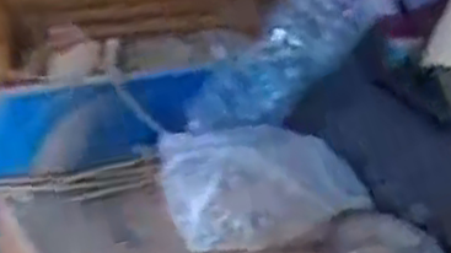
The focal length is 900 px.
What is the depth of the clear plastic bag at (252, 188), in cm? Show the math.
Edges: (166, 206), (367, 188)
Actual size ≈ 16.7 cm
Apparent size = √((367 - 166)² + (206 - 188)²) = 202 px
Distance = focal length · actual size / apparent size = 900 · 16.7 / 202 = 74.4 cm
